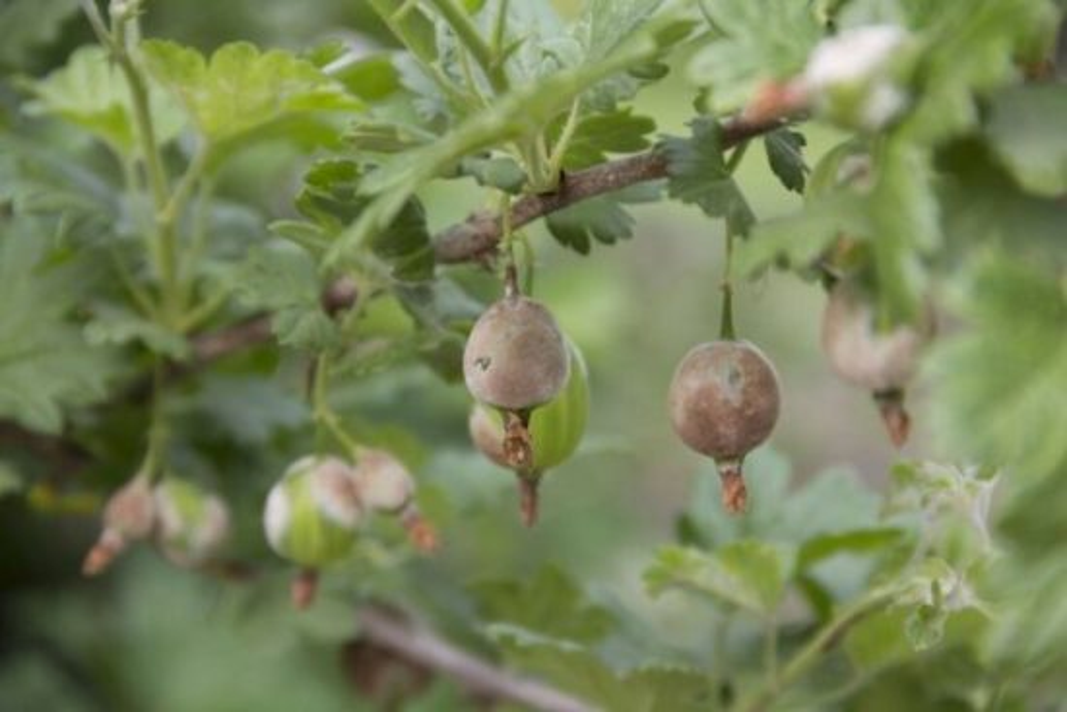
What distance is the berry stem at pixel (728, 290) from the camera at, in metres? The camera is 0.306 metres from the berry stem at pixel (728, 290).
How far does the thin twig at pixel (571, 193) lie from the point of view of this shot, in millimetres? Roughly 306 millimetres.
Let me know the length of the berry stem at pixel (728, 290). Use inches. I'd put the berry stem at pixel (728, 290) at 0.5 inches.
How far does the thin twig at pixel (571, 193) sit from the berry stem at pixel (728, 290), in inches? I'd say 0.8 inches.
